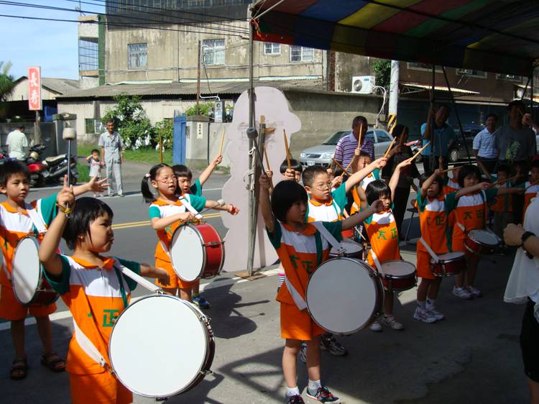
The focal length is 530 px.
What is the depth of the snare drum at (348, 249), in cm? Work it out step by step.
Opposite edges: (330, 250), (363, 252)
Physical span ≈ 26.8 cm
Apparent span = √((363 - 330)² + (252 - 250)²) = 33 px
Distance from the camera = focal length · physical span / apparent span = 530 · 26.8 / 33 = 430.4 cm
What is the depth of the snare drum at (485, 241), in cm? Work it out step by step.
Opposite edges: (463, 241), (502, 241)
Physical span ≈ 36.9 cm
Apparent span = 502 - 463 = 39 px
Distance from the camera = focal length · physical span / apparent span = 530 · 36.9 / 39 = 501.5 cm
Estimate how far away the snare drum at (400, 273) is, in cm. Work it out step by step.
Opposite edges: (379, 273), (416, 273)
Physical span ≈ 28.7 cm
Apparent span = 416 - 379 = 37 px
Distance from the camera = focal length · physical span / apparent span = 530 · 28.7 / 37 = 411.1 cm
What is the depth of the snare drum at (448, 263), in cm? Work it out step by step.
Opposite edges: (430, 267), (466, 260)
Physical span ≈ 31.3 cm
Apparent span = √((466 - 430)² + (267 - 260)²) = 37 px
Distance from the camera = focal length · physical span / apparent span = 530 · 31.3 / 37 = 448.4 cm
